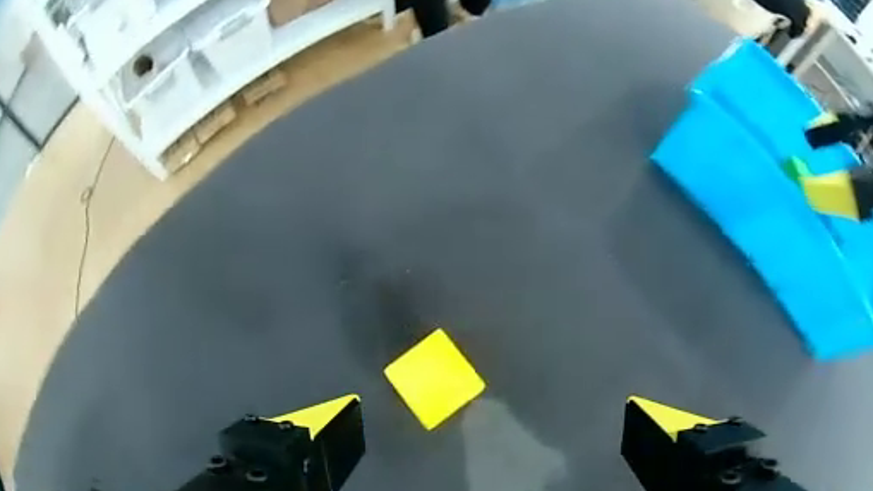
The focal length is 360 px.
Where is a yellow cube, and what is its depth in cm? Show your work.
Pixel: (434, 378)
Edge pixels: (411, 349), (457, 409)
Size in pixels = sqrt((457 - 411)**2 + (409 - 349)**2) = 76 px
Actual size ~ 3.1 cm
Depth = focal length * actual size / size in pixels = 360 * 3.1 / 76 = 14.7 cm
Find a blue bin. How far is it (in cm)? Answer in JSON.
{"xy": [752, 194], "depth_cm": 17.9}
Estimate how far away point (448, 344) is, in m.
0.145
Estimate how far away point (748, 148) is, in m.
0.162
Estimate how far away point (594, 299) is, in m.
0.191
